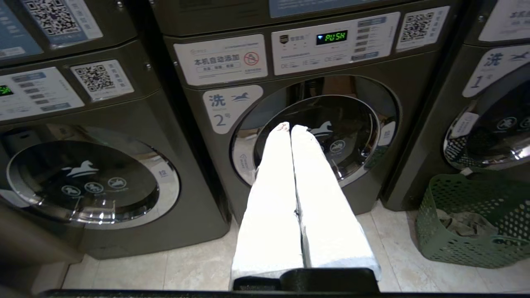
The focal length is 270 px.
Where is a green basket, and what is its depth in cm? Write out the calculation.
Location: (495, 198)
Edges: (473, 179), (473, 265)
Size in the image = 265 - 179 = 86 px
Real size: about 35.4 cm
Distance = focal length * real size / size in the image = 270 * 35.4 / 86 = 111.1 cm
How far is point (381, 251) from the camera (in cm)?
120.5
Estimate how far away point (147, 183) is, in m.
0.913
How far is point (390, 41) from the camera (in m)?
0.629
